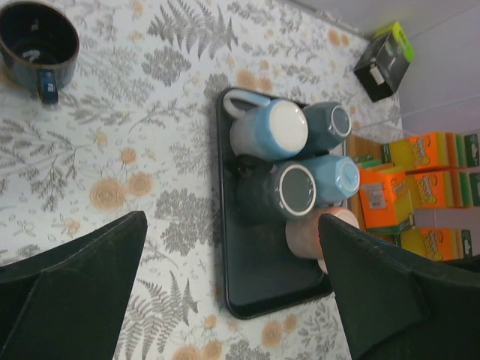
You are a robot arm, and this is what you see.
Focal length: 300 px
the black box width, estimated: 109 millimetres
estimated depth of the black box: 653 millimetres
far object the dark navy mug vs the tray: the tray
